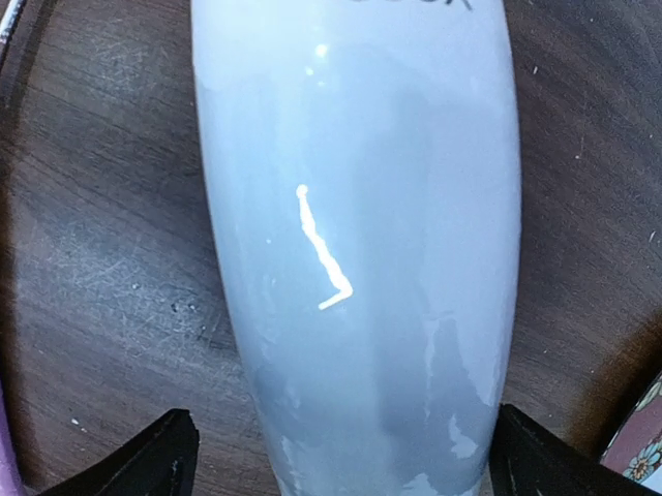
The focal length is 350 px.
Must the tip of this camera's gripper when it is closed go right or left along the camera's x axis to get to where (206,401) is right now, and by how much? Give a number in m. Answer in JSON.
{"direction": "left", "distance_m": 0.054}

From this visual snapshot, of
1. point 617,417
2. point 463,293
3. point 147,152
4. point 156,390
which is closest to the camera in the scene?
point 463,293

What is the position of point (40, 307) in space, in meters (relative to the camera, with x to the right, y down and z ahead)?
(-0.122, 0.025, 0.108)

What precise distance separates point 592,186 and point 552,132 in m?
0.031

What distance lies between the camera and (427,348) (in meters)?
0.063

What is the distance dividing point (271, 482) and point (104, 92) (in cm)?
17.8

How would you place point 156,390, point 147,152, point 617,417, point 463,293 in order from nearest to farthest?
point 463,293, point 147,152, point 156,390, point 617,417

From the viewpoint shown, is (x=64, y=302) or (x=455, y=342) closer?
(x=455, y=342)

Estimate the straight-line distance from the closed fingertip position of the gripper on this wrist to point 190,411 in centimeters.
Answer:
7.2

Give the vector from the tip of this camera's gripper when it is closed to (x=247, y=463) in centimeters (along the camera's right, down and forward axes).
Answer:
(-4.2, 4.5, 4.4)

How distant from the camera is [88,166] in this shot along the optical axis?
0.098m

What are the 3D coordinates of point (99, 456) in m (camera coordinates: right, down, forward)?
(-0.122, 0.109, 0.130)

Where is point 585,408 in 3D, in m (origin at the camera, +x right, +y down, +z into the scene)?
(0.146, 0.095, 0.153)

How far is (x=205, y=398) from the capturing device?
0.408 feet

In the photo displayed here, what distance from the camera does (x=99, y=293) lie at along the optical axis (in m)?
0.110

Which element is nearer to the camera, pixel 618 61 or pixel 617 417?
pixel 618 61

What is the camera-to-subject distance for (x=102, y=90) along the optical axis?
0.092 metres

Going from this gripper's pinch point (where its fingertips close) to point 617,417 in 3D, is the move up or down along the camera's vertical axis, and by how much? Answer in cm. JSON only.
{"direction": "down", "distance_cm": 6.1}

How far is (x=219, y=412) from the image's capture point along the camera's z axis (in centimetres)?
12.7

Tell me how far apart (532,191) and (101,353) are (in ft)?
0.589

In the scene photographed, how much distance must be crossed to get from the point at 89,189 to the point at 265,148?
86 mm

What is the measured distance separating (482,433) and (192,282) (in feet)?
0.327

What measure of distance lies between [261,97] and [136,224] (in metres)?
0.077

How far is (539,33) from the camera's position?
0.330ft

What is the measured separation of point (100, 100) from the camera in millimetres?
93

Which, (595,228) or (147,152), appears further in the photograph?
(595,228)

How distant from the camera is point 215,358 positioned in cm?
12.0
